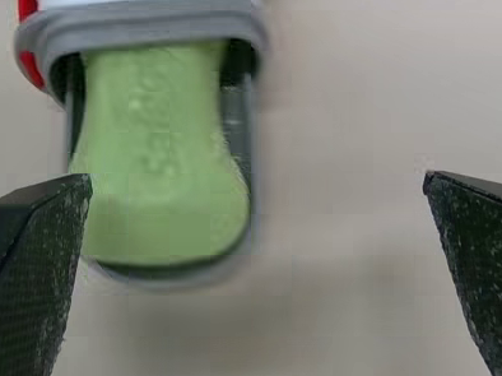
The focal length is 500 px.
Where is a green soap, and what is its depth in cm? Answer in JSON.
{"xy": [172, 196], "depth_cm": 11.6}
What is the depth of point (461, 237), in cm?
8.9
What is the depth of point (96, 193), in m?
0.12
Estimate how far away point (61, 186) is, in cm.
9.0
